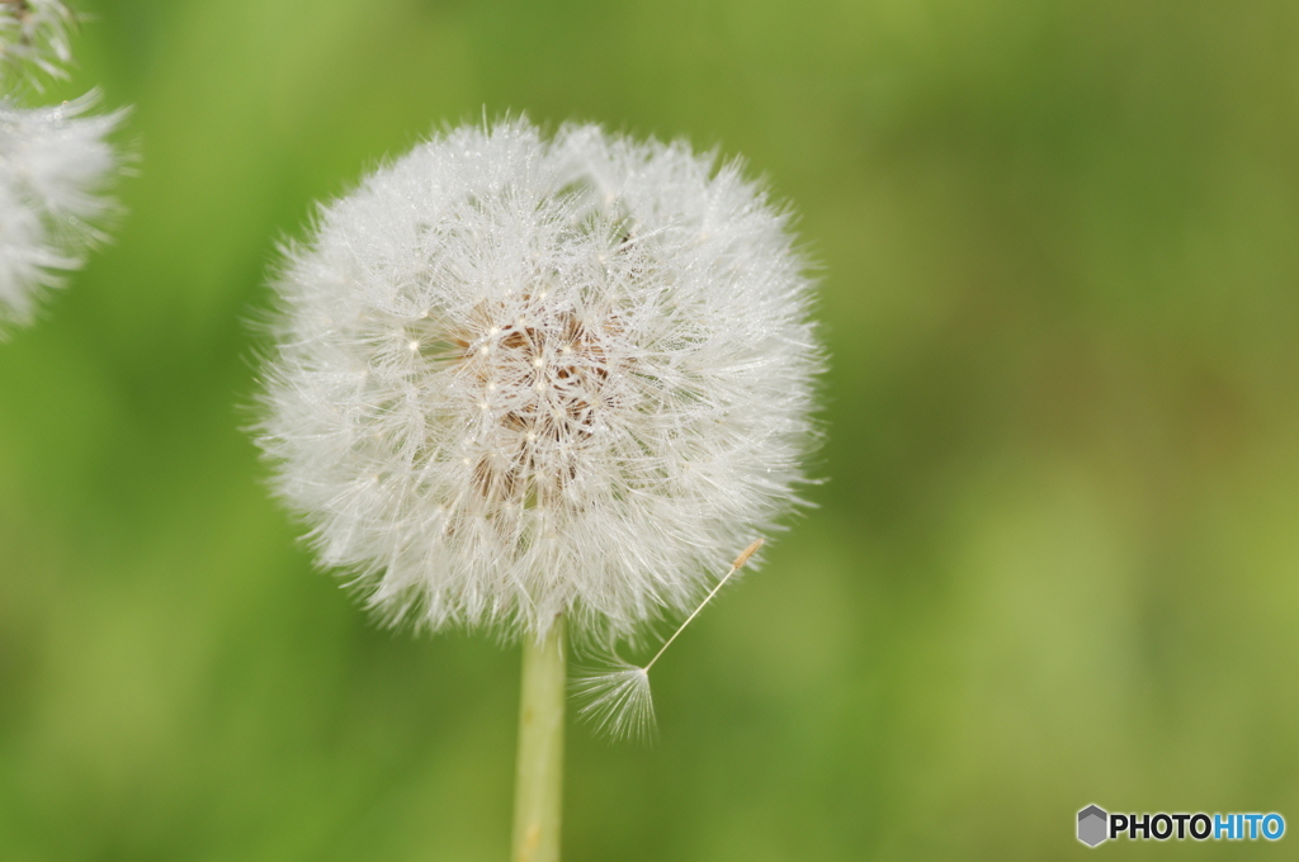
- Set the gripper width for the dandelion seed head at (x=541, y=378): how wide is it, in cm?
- ~4.1 cm.
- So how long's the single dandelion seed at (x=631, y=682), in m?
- ~0.018 m.
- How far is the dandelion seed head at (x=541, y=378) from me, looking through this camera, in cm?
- ~10.2 cm.
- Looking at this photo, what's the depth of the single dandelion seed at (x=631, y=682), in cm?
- ~10.8 cm.
